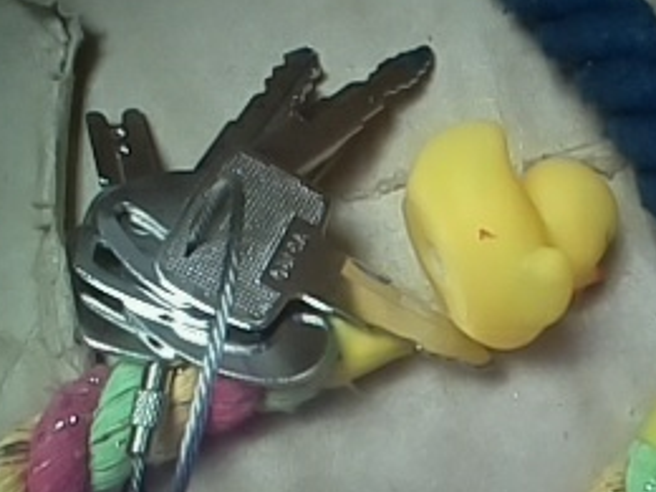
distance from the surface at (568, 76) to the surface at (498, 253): 4.6 centimetres
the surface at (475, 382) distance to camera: 13.2 centimetres
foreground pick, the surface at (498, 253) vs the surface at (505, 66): the surface at (498, 253)
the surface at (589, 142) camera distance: 13.7 centimetres
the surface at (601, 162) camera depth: 13.5 centimetres
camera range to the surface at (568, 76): 14.0 centimetres
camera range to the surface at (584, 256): 11.7 centimetres
